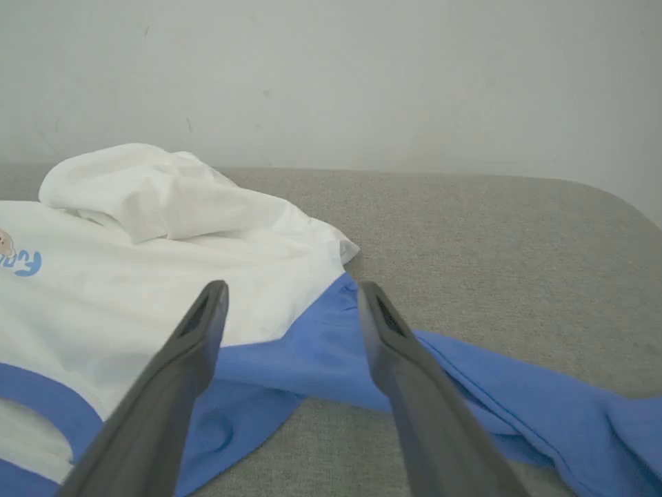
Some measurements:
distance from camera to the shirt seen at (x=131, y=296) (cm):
20
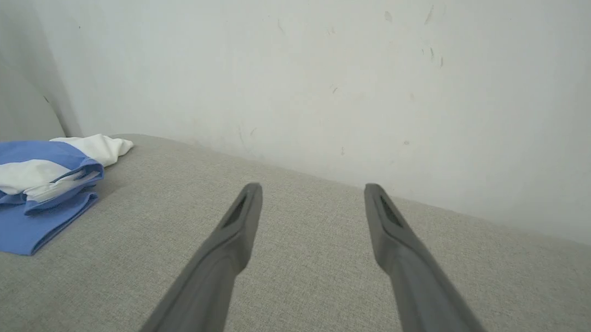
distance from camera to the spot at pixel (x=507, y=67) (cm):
38
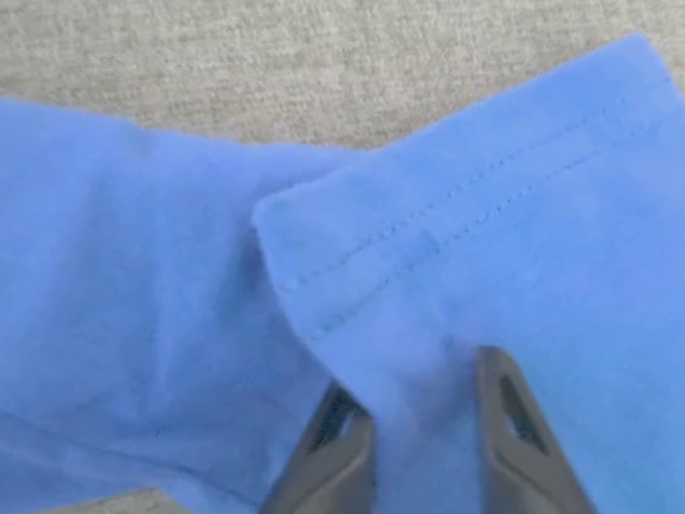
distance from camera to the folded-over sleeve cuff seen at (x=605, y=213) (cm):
11
